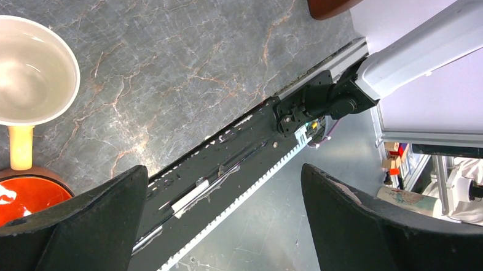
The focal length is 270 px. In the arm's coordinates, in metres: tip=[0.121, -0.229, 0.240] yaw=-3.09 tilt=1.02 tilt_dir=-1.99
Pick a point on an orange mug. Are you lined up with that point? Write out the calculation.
Orange mug: at (16, 194)
Where the gripper would land, going straight down: (114, 149)
Error right in the picture ≈ -0.097 m
Error up in the picture ≈ -0.028 m
Picture right, in the arm's axes = (cos(yaw), sin(yaw)) = (cos(-3.09), sin(-3.09)) = (-0.999, -0.052)
Picture up, in the arm's axes = (-sin(yaw), cos(yaw)) = (0.052, -0.999)
Move = error right × picture right + error up × picture up = -0.097 × (-0.999, -0.052) + (-0.028) × (0.052, -0.999) = (0.095, 0.033) m
New position = tip + move = (0.121, -0.229) + (0.095, 0.033) = (0.216, -0.196) m
Length of the move = √(0.095² + 0.033²) = 0.101 m
Lined up (within 0.02 m)? 0.101 ≥ 0.02, so no
